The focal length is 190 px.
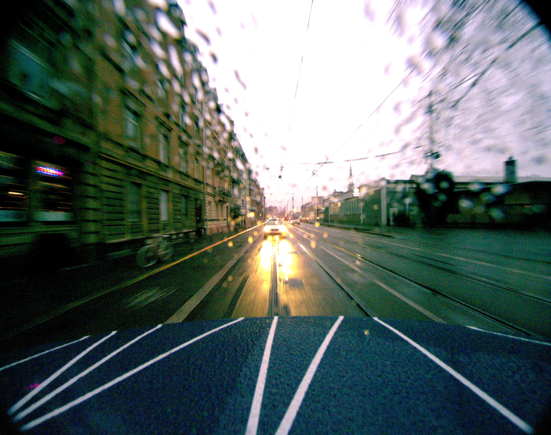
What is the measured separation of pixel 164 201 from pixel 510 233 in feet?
70.8

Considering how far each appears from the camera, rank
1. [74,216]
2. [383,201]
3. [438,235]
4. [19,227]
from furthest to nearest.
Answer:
[383,201]
[438,235]
[74,216]
[19,227]

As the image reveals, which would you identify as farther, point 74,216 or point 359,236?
point 359,236

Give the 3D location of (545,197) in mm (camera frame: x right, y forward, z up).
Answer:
(20613, 14842, 1739)

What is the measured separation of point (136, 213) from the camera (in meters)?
9.70

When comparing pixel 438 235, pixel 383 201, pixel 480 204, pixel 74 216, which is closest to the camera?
pixel 74 216

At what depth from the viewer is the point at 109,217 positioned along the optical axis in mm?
7885

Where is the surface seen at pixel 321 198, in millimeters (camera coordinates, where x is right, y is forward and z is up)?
(11826, 51462, 5498)

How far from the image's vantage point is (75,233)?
6677mm

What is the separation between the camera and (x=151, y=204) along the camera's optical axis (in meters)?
10.6

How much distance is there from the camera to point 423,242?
1069 centimetres

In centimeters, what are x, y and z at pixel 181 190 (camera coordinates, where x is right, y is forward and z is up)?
(-688, 1401, 214)

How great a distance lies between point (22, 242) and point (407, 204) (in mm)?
30095

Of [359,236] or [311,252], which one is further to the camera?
[359,236]

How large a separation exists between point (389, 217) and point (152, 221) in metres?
24.6

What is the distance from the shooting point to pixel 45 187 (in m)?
6.07

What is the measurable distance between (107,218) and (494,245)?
54.5 feet

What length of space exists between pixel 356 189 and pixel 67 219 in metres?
30.2

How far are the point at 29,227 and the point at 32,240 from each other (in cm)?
37

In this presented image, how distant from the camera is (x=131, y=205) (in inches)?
372

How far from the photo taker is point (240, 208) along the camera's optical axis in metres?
31.1

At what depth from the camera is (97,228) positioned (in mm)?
7322
